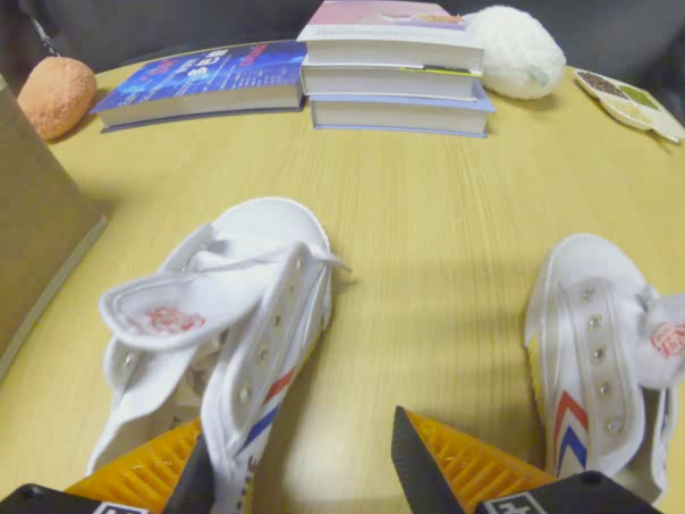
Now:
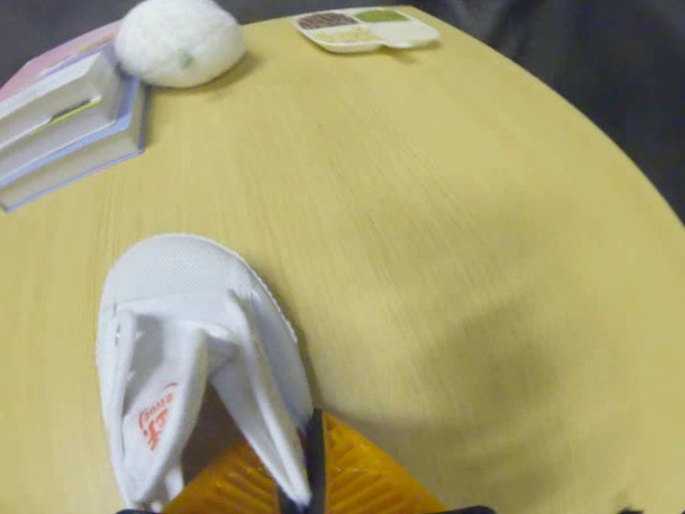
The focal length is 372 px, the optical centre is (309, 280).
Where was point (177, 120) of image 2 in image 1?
[508, 123]
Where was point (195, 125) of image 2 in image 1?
[528, 134]
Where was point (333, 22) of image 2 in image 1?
[608, 88]
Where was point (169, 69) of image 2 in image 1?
[514, 77]
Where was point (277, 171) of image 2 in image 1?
[608, 206]
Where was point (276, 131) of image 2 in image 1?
[598, 170]
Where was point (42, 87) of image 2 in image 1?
[416, 33]
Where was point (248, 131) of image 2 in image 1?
[578, 161]
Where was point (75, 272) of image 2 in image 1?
[442, 219]
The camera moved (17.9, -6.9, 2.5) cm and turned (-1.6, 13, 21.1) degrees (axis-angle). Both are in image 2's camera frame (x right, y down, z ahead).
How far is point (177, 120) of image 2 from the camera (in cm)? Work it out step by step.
Same point in image 1: (508, 123)
Lens distortion: too large to triangulate
Estimated depth ≈ 31.3 cm
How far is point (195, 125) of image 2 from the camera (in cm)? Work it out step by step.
Same point in image 1: (528, 134)
Lens distortion: too large to triangulate
Estimated depth ≈ 30.4 cm
